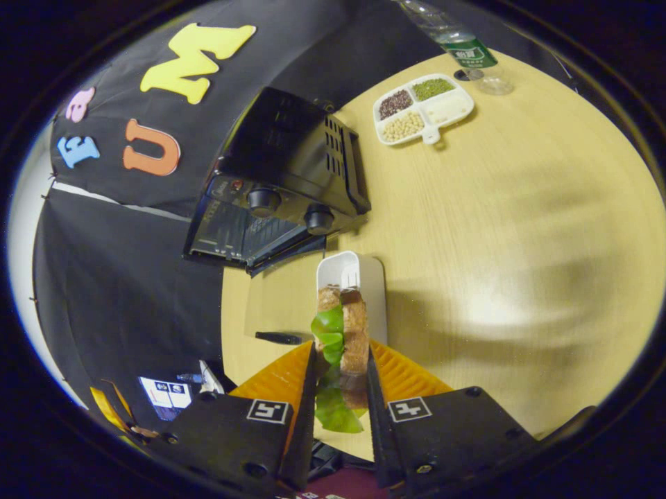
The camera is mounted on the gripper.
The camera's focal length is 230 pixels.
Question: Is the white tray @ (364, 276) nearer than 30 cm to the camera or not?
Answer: Yep.

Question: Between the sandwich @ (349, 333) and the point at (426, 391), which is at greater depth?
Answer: The sandwich @ (349, 333).

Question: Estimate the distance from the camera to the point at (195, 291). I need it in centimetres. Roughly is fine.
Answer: Roughly 117 cm.

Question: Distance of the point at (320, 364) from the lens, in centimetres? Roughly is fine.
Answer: Roughly 12 cm.

